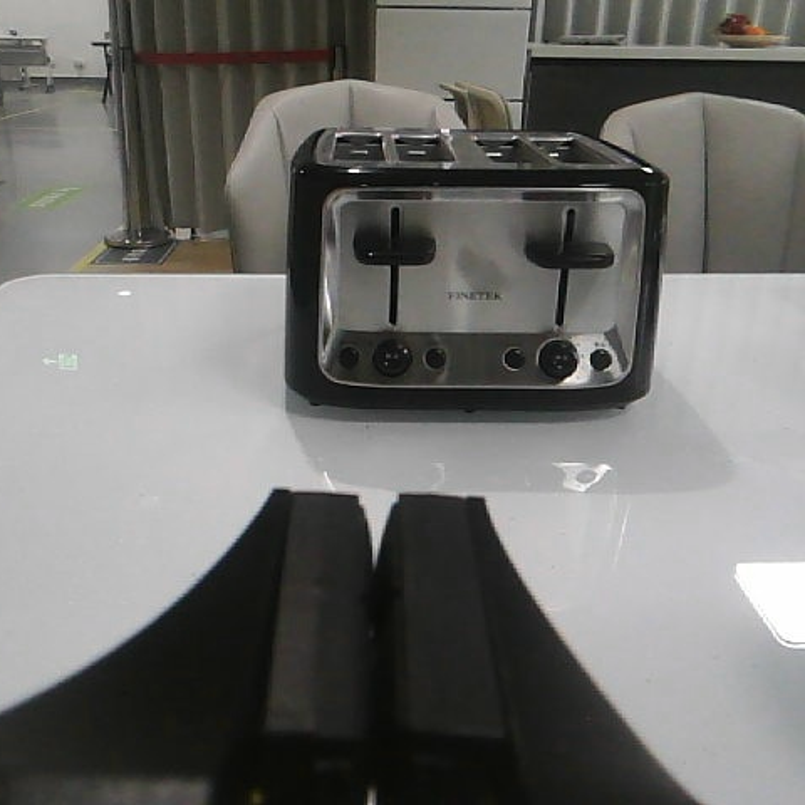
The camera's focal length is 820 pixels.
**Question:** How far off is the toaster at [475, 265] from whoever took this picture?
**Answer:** 54.7 cm

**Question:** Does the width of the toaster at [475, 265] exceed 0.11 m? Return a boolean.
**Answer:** true

